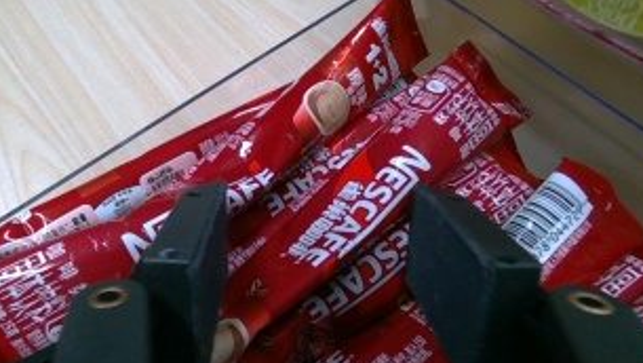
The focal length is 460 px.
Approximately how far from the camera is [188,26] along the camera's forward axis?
0.809 ft

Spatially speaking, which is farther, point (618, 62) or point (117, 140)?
point (117, 140)

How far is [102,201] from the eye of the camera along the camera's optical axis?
4.26 inches

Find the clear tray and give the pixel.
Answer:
[176,121]

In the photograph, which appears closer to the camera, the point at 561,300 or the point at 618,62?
the point at 561,300

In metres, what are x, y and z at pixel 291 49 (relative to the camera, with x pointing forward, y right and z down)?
(0.242, -0.016, -0.069)

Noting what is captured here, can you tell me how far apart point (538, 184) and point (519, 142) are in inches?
0.86

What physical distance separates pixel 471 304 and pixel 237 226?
2.41 inches

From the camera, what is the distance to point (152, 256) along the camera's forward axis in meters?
0.064

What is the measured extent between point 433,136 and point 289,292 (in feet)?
0.171

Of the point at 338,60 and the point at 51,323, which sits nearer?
the point at 51,323

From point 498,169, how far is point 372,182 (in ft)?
0.129

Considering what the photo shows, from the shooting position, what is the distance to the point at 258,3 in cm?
26.3

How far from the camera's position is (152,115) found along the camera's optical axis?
0.690 ft

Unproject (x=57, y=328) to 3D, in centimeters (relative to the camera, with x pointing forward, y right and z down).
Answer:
(9.0, -5.5, 3.1)

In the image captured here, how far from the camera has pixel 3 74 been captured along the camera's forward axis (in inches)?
8.50

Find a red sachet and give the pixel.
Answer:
[334,237]

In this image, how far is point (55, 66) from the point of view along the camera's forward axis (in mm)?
222

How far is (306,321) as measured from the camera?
0.101m
